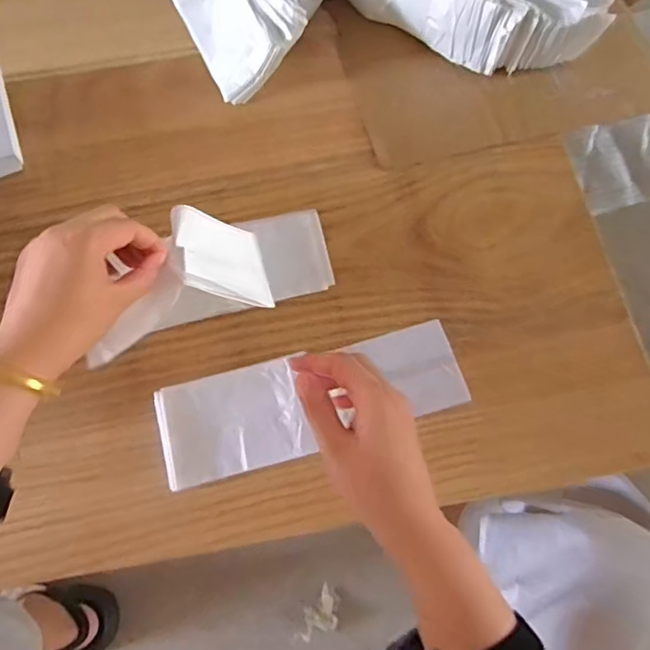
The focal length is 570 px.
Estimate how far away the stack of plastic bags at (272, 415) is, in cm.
48.8
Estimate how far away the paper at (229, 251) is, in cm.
48.1
